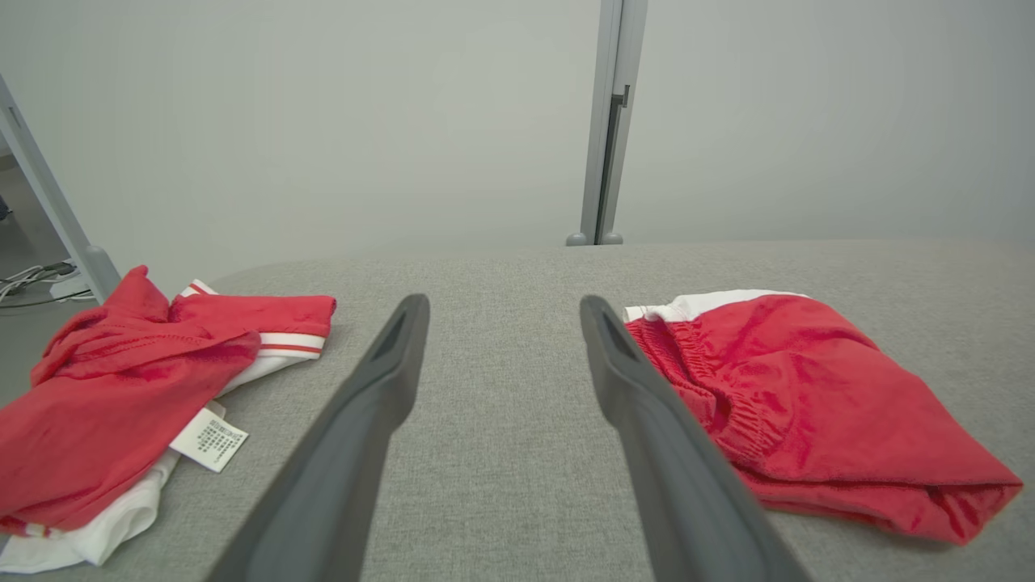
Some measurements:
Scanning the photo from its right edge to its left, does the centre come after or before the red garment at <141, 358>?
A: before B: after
A: before
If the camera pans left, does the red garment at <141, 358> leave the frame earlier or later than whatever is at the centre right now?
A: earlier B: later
B: later
